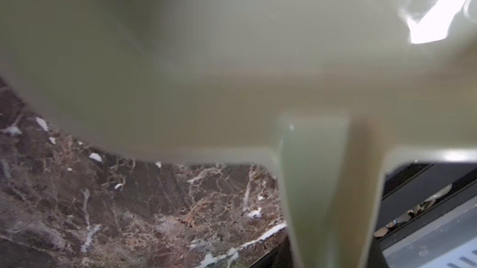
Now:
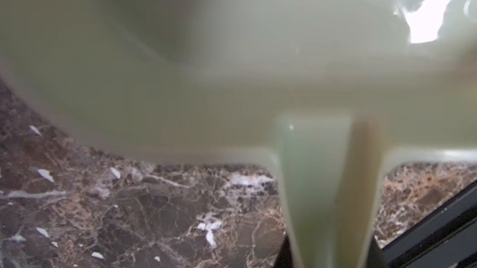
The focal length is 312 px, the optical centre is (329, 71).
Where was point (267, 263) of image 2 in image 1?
[270, 175]
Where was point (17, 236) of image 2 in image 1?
[13, 127]
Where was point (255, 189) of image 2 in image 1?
hidden
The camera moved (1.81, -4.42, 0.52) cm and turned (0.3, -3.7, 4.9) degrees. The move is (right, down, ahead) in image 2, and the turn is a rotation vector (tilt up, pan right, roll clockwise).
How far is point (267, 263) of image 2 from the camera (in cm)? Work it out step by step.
Same point in image 1: (270, 175)
Lens distortion: small, but non-square pixels can throw off triangulation
Estimated depth ≈ 18.3 cm
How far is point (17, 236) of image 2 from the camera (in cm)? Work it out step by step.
Same point in image 1: (13, 127)
Lens distortion: small, but non-square pixels can throw off triangulation
Estimated depth ≈ 17.9 cm
